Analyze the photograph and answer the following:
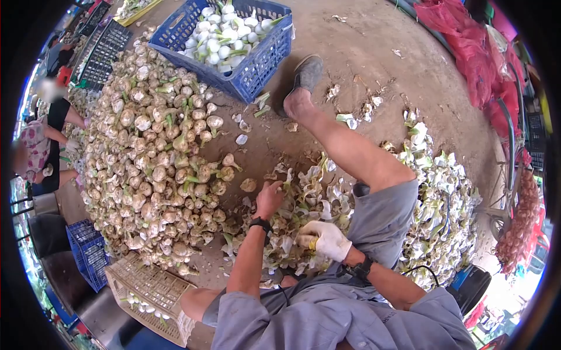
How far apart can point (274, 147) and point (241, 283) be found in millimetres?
468

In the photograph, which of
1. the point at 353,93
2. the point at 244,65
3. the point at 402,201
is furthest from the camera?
the point at 353,93

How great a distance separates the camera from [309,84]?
0.526 m

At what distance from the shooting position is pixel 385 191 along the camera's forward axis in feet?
1.148

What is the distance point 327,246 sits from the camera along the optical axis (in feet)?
1.169

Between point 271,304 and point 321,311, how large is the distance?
9.01 inches

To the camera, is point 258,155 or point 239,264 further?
point 258,155

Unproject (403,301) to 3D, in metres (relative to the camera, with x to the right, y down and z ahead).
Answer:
(0.269, 0.275, 0.268)

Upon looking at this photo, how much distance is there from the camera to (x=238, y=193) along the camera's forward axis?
0.672 m

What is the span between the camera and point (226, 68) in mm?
477

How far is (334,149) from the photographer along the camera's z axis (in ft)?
1.476

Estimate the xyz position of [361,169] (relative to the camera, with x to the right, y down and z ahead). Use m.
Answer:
(0.187, -0.024, 0.408)

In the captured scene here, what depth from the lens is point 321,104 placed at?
2.045ft

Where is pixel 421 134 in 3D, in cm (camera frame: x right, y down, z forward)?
(59.0, -19.3, 58.9)

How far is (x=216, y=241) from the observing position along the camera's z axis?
710 millimetres

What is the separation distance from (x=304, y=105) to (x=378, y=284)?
533 millimetres

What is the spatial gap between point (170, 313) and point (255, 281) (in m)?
0.549

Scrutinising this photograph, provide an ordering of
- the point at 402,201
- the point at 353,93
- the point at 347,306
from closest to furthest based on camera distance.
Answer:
the point at 347,306
the point at 402,201
the point at 353,93

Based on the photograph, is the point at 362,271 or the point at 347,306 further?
the point at 362,271

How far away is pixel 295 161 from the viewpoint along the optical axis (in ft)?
2.140

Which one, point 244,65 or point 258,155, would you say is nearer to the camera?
point 244,65

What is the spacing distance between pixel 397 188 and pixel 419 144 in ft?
1.548

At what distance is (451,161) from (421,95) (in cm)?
35.9
